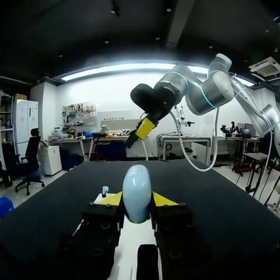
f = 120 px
How far would I have to move to get from the pale blue earbud case seen at (137, 189) to point (200, 143) in a straight line?
Answer: 8.7 ft
How far would I have to move to get from point (70, 97) to point (67, 125) in a straight line?
Answer: 2.8 ft
How far would I have to move to get from point (119, 135) to point (164, 132) in a straight line?
Answer: 3.8 ft
How far would I have to move to get from point (120, 76) to point (220, 132) in a straight line?
Answer: 10.4 ft
am i right that the pale blue earbud case seen at (137, 189) is further from camera than point (164, 132)
Answer: No
